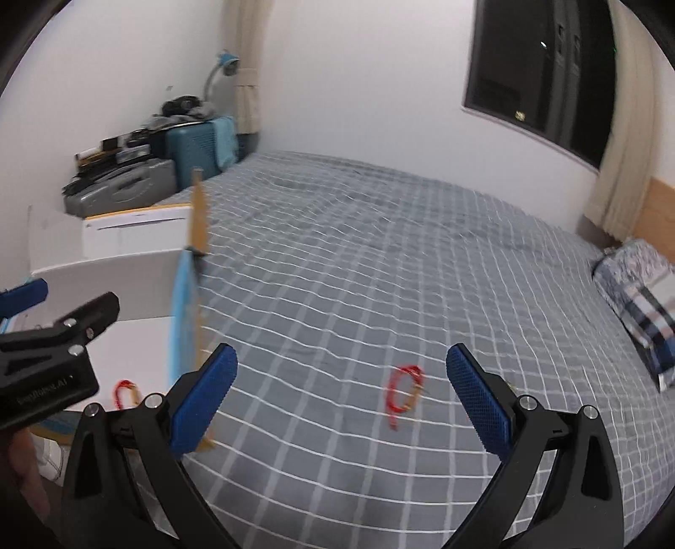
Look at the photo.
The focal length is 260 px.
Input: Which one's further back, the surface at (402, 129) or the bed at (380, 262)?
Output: The surface at (402, 129).
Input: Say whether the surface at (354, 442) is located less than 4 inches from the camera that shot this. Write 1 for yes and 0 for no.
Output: 0
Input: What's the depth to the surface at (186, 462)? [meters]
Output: 0.186 meters, roughly.
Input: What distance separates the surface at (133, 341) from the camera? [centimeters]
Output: It's roughly 29.1 centimeters from the lens.
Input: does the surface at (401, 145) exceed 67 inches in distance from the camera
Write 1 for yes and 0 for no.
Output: 0
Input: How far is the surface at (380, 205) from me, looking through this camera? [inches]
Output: 34.5 inches.
